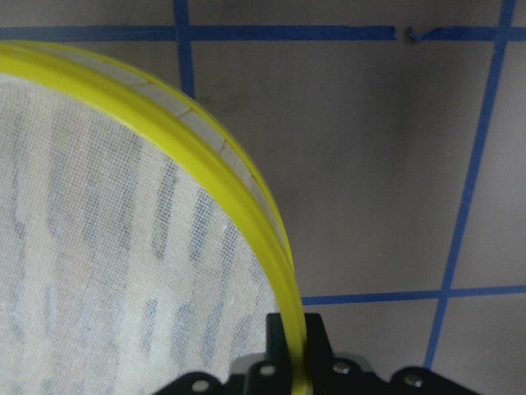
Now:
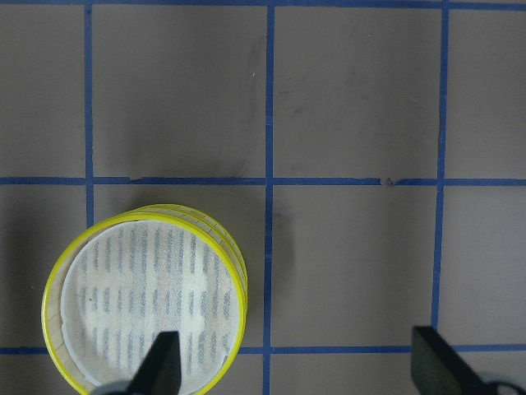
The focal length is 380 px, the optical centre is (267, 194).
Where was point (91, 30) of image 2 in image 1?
out of view
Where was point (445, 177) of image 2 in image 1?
[513, 24]
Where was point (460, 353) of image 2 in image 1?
[479, 296]
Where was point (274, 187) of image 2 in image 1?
[194, 43]
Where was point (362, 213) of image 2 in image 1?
[356, 95]
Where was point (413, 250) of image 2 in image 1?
[436, 156]
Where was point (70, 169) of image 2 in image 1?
out of view
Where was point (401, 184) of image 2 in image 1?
[432, 39]
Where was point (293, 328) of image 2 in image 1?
hidden
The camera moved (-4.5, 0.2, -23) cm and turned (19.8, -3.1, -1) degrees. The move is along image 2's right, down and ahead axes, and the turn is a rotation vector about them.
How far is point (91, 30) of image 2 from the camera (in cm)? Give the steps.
Match in image 1: out of view, so can't triangulate
Depth by eye ≈ 50.6 cm
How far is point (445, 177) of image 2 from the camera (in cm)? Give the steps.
Match in image 1: (513, 24)
Lens distortion: small
Without the rotation = (513, 24) rotated by (-19.8, 3.1, 1) degrees = (522, 166)
Parallax in x = 522 − 445 = 77 px
Pixels from centre = 522 − 267 = 255 px
Depth = (focal length × move right − pixels from centre × move ahead) / parallax = (380 × (-4.5) − 255 × (-23)) / 77 = (-1710 − (-5865)) / 77 = 4155 / 77 = 54.0 cm
